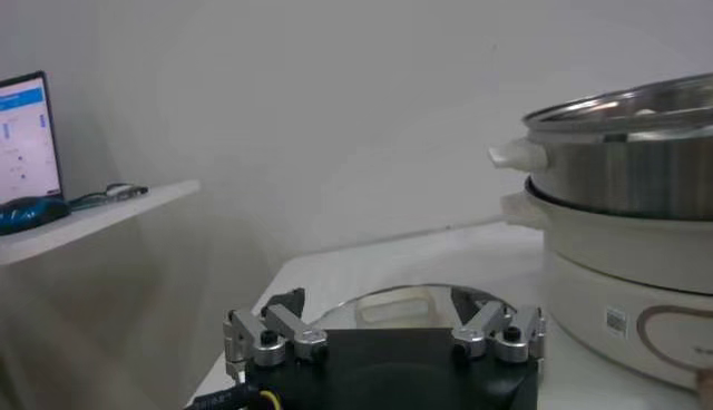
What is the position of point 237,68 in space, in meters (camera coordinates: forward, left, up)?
(0.698, 0.234, 0.268)

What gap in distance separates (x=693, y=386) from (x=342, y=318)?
356 millimetres

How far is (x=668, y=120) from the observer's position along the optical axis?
8.97 inches

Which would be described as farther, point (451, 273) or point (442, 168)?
point (442, 168)

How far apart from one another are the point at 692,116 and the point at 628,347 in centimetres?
18.4

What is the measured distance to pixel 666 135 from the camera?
23.1cm

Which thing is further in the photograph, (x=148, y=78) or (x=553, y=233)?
(x=148, y=78)

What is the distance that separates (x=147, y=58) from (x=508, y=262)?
75.8cm

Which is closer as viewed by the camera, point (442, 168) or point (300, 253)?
point (442, 168)

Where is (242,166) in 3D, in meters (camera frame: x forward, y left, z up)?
(0.747, 0.241, 0.086)

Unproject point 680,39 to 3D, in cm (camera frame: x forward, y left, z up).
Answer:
(61.4, -54.1, 28.5)

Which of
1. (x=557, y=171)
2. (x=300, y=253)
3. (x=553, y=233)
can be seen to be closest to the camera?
(x=557, y=171)

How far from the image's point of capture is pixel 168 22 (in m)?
0.688

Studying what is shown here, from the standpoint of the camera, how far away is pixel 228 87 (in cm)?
70.9

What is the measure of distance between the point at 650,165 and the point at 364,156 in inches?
20.33

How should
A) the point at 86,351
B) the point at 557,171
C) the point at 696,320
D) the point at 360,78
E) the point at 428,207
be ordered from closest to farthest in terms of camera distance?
the point at 696,320, the point at 557,171, the point at 360,78, the point at 428,207, the point at 86,351

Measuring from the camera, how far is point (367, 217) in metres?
0.752

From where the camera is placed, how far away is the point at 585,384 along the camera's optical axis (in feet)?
1.016

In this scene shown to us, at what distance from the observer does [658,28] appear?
612 millimetres

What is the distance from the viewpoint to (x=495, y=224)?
70.6cm

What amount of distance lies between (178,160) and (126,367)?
1.834ft

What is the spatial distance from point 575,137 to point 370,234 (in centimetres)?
51.0

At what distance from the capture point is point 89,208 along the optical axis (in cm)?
54.0
